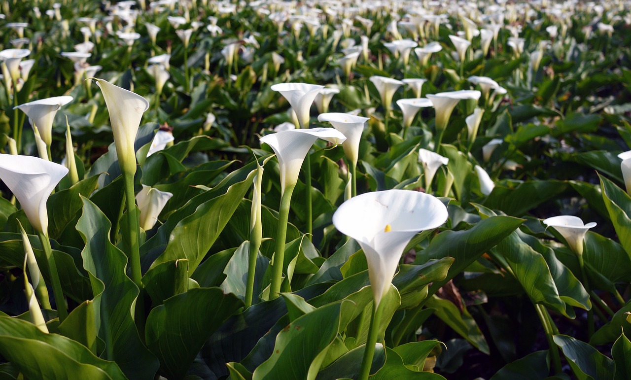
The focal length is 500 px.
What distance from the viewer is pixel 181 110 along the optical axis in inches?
117

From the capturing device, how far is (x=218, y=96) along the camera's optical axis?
3080 mm

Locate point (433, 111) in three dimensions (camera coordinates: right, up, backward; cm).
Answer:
(70, 47, -302)

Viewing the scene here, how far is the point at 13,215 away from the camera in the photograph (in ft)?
4.07

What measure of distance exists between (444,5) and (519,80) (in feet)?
21.2

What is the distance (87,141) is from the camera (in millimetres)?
2424

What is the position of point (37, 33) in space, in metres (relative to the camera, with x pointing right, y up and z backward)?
(-2.51, 1.42, -4.55)

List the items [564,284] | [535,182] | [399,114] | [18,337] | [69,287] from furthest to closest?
1. [399,114]
2. [535,182]
3. [564,284]
4. [69,287]
5. [18,337]

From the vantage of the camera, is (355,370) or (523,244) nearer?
(355,370)

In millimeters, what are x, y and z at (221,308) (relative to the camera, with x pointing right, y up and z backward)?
(-174, -220, -935)

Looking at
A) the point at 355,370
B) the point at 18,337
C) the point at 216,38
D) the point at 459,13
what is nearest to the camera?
the point at 18,337

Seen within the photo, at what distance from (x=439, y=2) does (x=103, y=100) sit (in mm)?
8436

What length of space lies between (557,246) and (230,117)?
2.19 meters

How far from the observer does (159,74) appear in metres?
2.71

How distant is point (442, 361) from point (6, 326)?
140cm

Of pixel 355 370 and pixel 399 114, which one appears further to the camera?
pixel 399 114

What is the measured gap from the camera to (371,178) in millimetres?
1633

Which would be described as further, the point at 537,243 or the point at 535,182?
the point at 535,182

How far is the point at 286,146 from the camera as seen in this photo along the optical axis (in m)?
0.88

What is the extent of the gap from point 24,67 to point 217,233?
1570 millimetres

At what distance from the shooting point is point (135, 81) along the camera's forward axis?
3.30 m

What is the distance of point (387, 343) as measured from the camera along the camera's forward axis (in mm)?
1283

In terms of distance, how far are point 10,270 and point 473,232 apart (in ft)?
4.08
